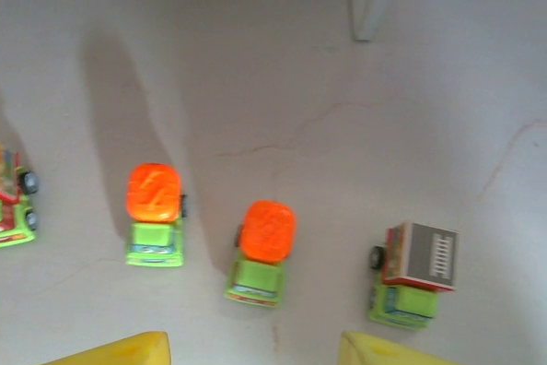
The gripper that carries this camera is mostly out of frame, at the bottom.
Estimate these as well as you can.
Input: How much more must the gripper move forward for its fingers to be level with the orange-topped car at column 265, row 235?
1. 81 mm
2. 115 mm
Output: 1.
